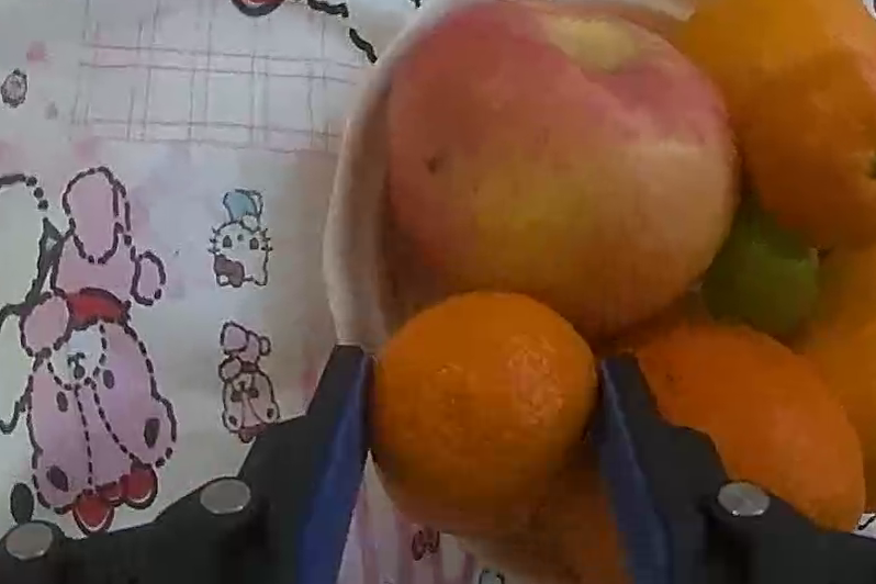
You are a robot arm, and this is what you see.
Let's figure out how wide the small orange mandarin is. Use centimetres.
3.7 cm

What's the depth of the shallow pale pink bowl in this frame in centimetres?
15.6 cm

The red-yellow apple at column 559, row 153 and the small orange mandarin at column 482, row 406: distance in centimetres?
4.7 cm

